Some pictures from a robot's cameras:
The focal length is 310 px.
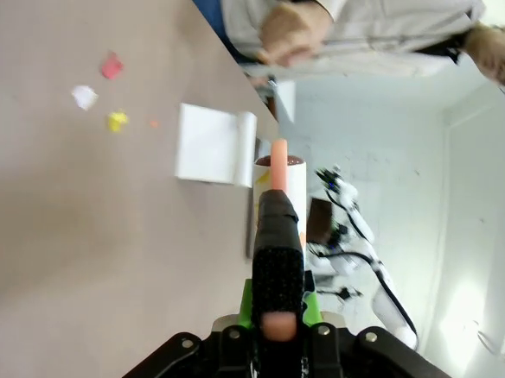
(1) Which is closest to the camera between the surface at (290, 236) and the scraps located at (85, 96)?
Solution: The surface at (290, 236)
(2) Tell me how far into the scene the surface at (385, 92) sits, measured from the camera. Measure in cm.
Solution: 356.9 centimetres
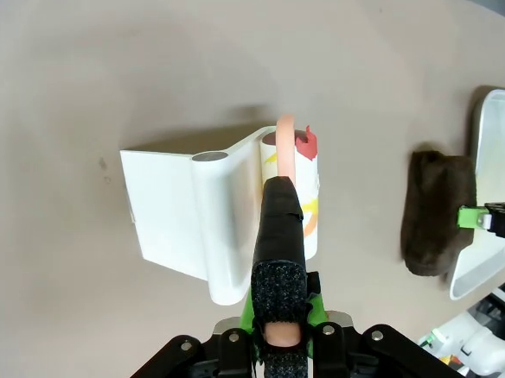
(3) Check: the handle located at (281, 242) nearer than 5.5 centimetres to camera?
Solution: No
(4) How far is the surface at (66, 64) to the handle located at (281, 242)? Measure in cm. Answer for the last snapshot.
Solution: 21.6 centimetres
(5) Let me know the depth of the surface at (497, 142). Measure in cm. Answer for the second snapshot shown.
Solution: 40.1 centimetres
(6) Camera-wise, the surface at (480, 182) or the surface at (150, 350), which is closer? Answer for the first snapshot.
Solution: The surface at (150, 350)
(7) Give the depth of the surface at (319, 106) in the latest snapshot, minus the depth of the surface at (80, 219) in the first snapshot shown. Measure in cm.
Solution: 4.3 centimetres
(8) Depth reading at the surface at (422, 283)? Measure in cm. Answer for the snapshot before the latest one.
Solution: 359.2 centimetres
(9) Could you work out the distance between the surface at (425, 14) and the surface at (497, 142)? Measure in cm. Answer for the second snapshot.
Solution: 26.4 centimetres
